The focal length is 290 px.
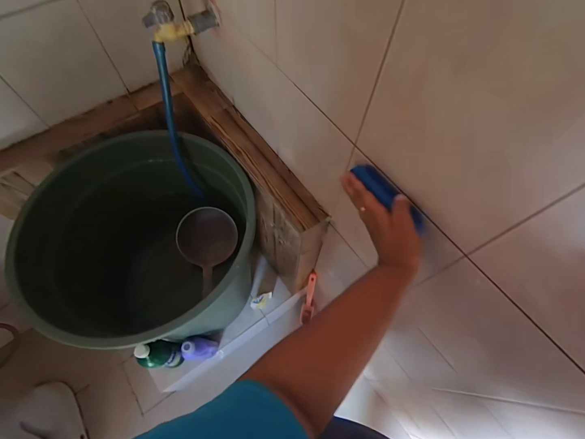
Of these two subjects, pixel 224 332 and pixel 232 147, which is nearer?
pixel 232 147

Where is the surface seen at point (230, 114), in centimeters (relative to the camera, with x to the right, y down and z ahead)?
(-15.8, -26.9, 74.8)

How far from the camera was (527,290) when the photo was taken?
12.04 inches

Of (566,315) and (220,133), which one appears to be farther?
(220,133)

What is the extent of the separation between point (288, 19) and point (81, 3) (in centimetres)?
47.1

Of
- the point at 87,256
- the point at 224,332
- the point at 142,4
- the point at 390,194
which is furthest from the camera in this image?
the point at 224,332

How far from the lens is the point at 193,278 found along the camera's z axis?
3.899ft

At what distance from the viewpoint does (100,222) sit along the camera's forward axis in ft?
2.813

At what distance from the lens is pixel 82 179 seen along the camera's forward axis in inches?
29.19

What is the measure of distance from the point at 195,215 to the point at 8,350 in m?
0.960

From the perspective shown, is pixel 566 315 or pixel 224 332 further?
pixel 224 332

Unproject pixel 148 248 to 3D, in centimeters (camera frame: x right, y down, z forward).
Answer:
(-52.2, 10.7, 106.1)

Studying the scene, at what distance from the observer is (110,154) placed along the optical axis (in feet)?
2.819

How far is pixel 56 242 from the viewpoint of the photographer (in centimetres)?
70.3

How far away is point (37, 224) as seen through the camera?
2.105ft

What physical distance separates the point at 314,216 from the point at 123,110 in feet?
2.032

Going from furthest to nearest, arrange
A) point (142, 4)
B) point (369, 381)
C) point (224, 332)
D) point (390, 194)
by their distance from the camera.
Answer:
point (369, 381) > point (224, 332) > point (142, 4) > point (390, 194)

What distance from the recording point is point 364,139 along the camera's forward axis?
39.2 cm

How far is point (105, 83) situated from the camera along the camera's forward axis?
688mm

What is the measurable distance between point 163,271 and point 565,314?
3.615 feet

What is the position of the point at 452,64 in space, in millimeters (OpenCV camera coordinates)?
(135, -131, 246)

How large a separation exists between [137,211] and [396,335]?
35.99 inches

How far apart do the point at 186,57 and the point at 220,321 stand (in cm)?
76.4
